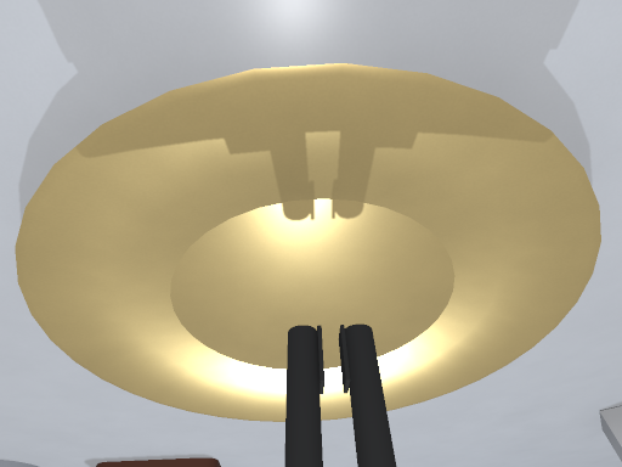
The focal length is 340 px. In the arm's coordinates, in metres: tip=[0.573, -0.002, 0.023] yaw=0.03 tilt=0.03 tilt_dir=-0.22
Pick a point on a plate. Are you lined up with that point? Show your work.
Plate: at (307, 236)
Where the gripper would land: (322, 254)
Gap right in the image ≈ -0.007 m
Gap up in the image ≈ 0.011 m
Image right, in the arm's axes = (cos(yaw), sin(yaw)) = (cos(0.03), sin(0.03)) = (1.000, 0.030)
Image up, in the arm's axes = (-sin(yaw), cos(yaw)) = (-0.030, 1.000)
Move = gap right × image right + gap up × image up = -0.007 × (1.000, 0.030) + 0.011 × (-0.030, 1.000) = (-0.007, 0.011) m
Goal = tip + move = (0.573, -0.002) + (-0.007, 0.011) = (0.566, 0.009) m
Length of the move = √((-0.007)² + 0.011²) = 0.013 m
Lined up (within 0.02 m)? 0.013 < 0.02, so yes
